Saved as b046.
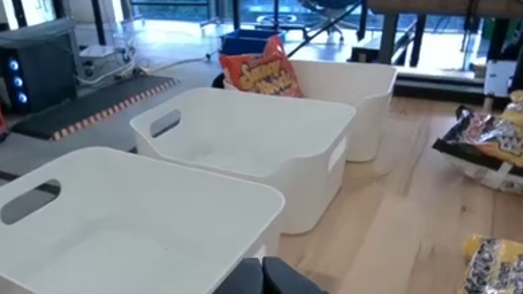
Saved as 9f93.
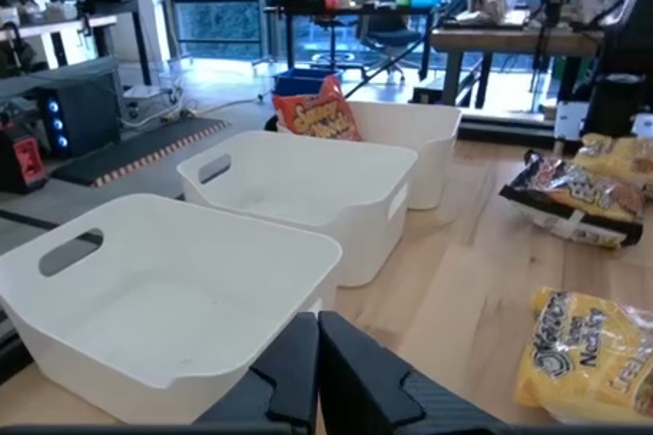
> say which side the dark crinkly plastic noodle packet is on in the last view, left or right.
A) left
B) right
B)
